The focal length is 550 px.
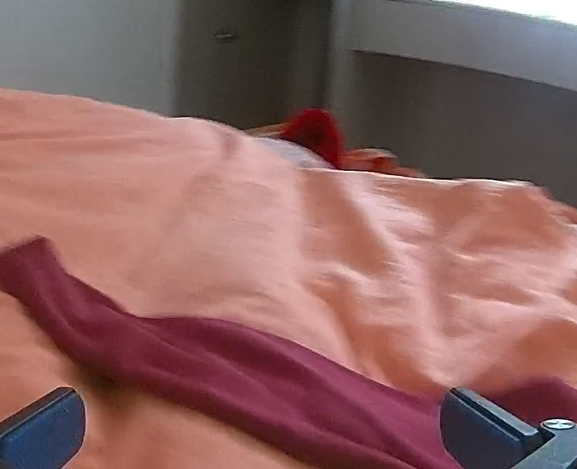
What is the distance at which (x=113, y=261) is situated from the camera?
16.34 inches

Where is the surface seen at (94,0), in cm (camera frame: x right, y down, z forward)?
(-57.0, -70.5, 147.8)

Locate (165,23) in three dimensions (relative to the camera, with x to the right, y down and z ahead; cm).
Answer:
(-40.9, -71.4, 174.5)

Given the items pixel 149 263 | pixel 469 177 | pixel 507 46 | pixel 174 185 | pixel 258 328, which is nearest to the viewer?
pixel 258 328

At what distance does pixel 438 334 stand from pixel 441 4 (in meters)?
1.492

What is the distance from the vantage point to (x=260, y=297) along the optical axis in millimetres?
400

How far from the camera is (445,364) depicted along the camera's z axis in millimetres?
397

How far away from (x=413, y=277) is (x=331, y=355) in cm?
18.4

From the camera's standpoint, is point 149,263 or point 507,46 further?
point 507,46

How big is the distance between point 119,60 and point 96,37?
5.00 inches

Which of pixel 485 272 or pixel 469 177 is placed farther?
pixel 469 177

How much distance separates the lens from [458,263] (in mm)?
547

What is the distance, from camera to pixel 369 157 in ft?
4.087

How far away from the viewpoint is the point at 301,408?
269mm

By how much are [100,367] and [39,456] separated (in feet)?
0.517

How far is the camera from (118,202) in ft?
1.681

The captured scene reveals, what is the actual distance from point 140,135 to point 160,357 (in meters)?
0.467

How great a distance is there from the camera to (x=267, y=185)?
0.708 m

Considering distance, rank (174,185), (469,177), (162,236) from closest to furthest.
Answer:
(162,236)
(174,185)
(469,177)

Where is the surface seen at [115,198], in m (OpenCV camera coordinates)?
(-0.165, -0.035, 0.514)

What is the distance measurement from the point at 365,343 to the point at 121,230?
23.0cm

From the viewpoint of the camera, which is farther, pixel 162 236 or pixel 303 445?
pixel 162 236

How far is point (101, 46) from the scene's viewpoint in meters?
1.557
